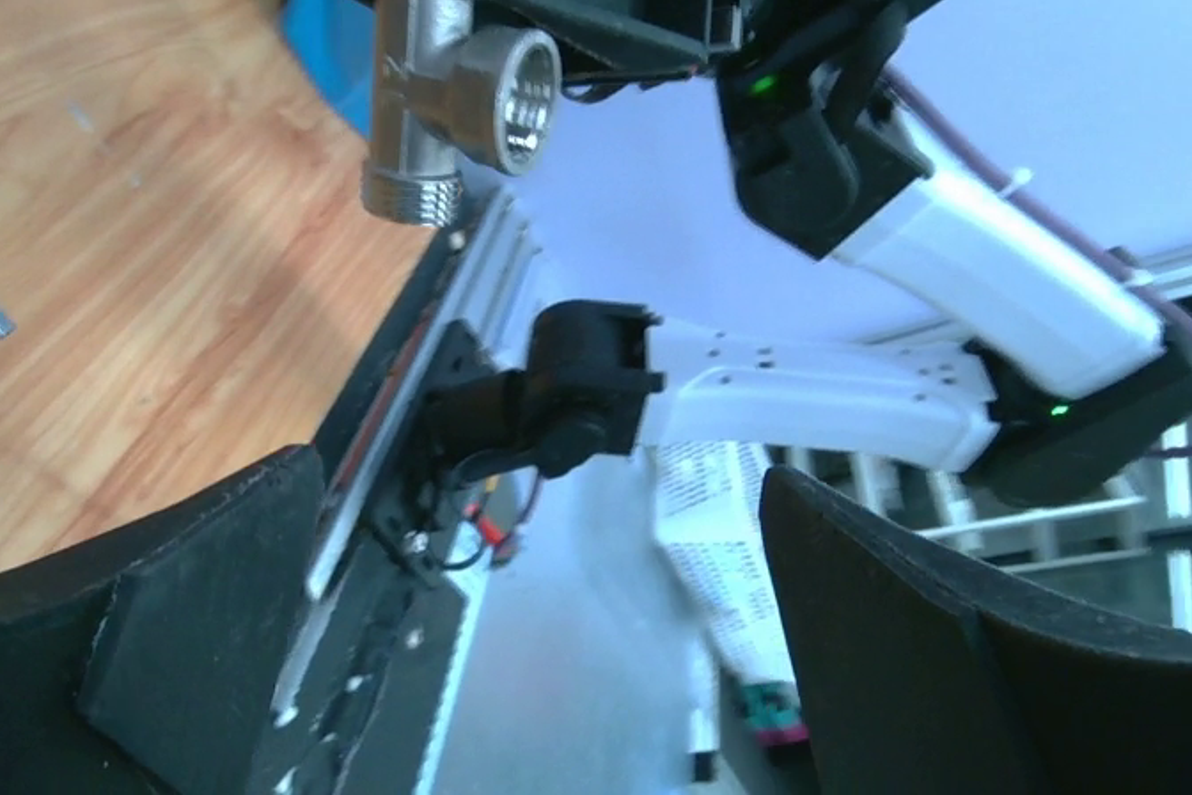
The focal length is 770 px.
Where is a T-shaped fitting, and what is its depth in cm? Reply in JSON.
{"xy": [463, 80], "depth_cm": 13.2}
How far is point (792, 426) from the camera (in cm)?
42.7
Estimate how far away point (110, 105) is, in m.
0.340
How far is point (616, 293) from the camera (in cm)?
78.7
